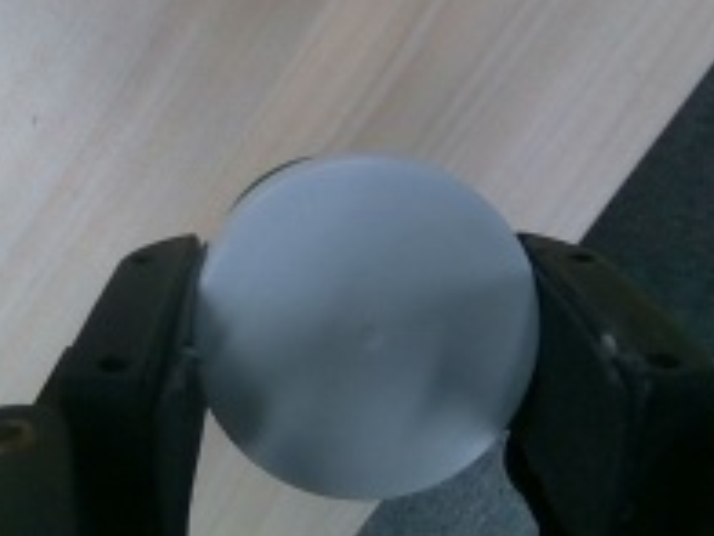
From where the picture was taken, point (613, 523) is about 3 in away.
The distance between the lens and point (260, 213) is 3 in.
Point (362, 238) has a depth from the camera of 3 in.
Measured from the camera, the closer of point (260, 329) and point (103, 49) is point (260, 329).
The depth of point (173, 370) is 3 in.
The 3D distance between point (260, 213) and point (613, 523) comes to 2 in.
Measured from the camera, point (424, 475) is 3 in away.
